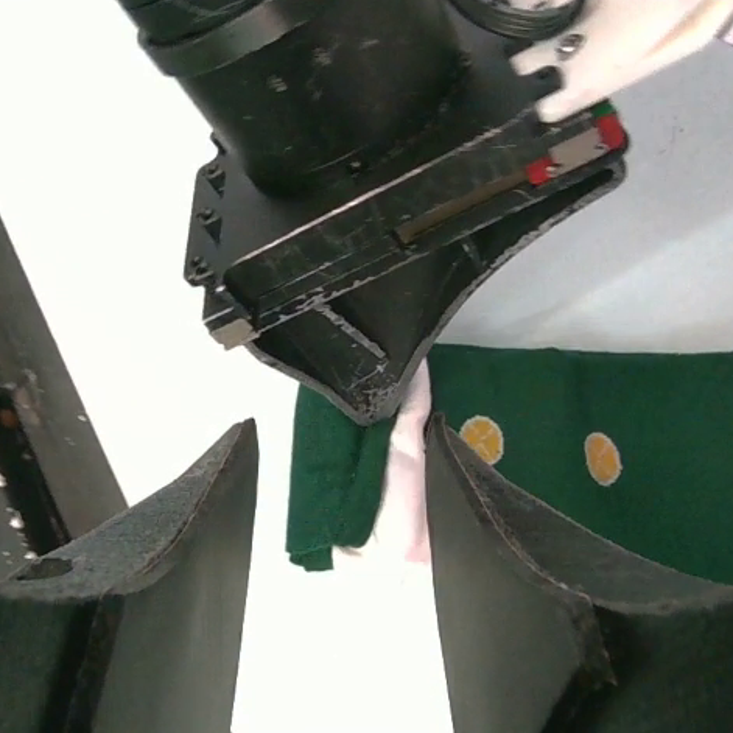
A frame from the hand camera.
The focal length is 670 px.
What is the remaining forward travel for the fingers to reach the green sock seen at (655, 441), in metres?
0.05 m
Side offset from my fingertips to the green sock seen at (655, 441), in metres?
0.11 m to the right
